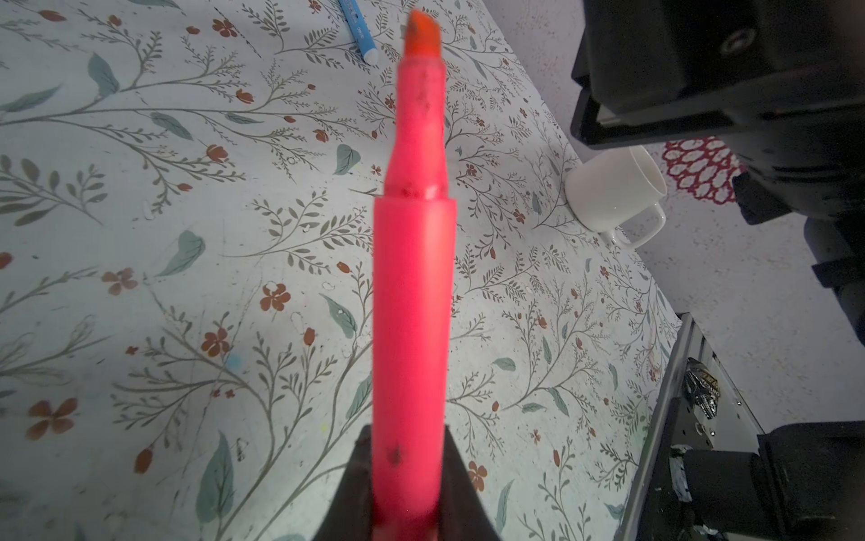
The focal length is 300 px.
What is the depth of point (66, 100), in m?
0.158
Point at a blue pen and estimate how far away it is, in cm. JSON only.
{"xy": [358, 29], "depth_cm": 30.0}
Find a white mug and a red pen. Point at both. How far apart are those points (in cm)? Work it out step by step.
White mug: pixel (617, 185), depth ≈ 37.7 cm
Red pen: pixel (416, 211), depth ≈ 5.3 cm
Difference across the image ≈ 27.5 cm
Depth difference = 37.7 - 5.3 = 32.4 cm
Straight-line distance = √(difference across the image² + depth difference²) = √(27.5² + 32.4²) = 42.5 cm
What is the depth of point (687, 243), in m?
0.496
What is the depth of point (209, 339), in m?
0.154
